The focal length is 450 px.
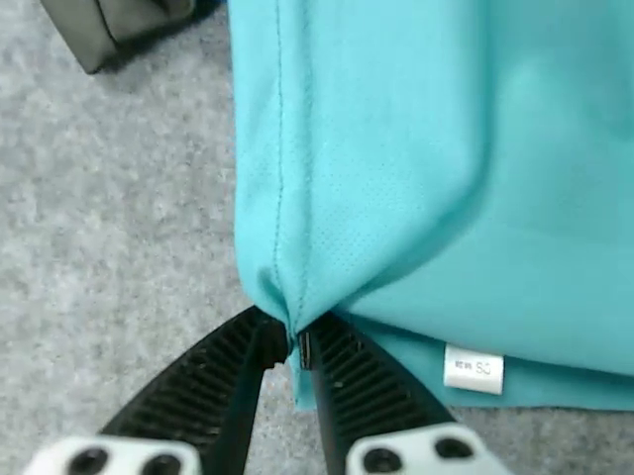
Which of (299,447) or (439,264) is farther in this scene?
(299,447)

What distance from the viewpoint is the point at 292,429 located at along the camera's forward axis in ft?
0.454

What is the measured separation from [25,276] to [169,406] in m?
0.091

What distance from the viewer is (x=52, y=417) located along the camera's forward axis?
0.147 meters

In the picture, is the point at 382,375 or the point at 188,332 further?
the point at 188,332

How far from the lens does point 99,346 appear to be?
145 millimetres

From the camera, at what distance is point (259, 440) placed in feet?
0.458

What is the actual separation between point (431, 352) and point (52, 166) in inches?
5.14

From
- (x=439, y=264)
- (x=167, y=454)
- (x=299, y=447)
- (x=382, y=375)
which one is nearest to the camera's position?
(x=167, y=454)

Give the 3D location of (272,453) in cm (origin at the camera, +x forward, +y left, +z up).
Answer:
(13.9, 1.0, -6.8)

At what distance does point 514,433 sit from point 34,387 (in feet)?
0.494

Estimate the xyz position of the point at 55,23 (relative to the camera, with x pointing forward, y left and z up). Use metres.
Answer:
(0.135, 0.075, 0.063)

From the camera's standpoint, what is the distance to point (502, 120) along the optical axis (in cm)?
11.8

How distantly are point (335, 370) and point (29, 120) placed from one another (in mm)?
127

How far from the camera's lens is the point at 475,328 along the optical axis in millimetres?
116

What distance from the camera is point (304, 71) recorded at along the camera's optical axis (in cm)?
11.7

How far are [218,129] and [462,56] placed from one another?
0.239ft

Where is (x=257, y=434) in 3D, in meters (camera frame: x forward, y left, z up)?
(0.140, 0.015, -0.062)

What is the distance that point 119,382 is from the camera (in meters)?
0.144

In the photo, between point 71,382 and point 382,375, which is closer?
point 382,375

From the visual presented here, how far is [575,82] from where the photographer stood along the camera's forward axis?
11.7 cm

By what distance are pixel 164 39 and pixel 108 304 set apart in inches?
3.38

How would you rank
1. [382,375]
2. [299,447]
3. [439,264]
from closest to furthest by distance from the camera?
[382,375]
[439,264]
[299,447]
